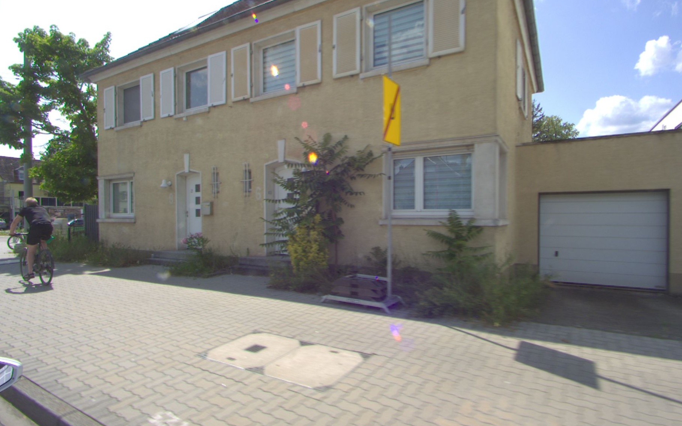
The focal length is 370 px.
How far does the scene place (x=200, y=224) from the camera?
35.8 ft

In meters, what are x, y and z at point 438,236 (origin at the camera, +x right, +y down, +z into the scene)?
(1.79, 0.41, 6.71)

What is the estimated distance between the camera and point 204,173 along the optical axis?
1026 centimetres

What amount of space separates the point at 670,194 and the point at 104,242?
15.8 meters

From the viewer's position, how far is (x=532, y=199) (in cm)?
878

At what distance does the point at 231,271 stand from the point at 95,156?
35.6ft

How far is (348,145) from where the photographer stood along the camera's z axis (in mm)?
7882

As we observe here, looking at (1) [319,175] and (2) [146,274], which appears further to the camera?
(2) [146,274]

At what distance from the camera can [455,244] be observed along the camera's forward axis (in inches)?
263

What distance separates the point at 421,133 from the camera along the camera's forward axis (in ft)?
23.1

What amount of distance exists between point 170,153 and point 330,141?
231 inches

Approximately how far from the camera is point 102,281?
25.4 feet

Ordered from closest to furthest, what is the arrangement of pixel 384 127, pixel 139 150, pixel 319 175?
1. pixel 384 127
2. pixel 319 175
3. pixel 139 150

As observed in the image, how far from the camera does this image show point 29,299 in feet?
20.4

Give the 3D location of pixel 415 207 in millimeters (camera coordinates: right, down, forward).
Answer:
(1505, -117, 7399)

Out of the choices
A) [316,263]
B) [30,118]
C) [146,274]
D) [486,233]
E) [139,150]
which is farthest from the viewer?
[30,118]

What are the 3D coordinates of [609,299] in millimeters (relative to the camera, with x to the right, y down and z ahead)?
(5289, 1647, 7101)

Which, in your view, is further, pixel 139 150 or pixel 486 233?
pixel 139 150

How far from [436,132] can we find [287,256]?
376cm

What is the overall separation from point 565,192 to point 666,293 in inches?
110

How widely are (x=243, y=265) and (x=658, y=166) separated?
9207mm

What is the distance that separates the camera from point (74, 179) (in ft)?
48.3
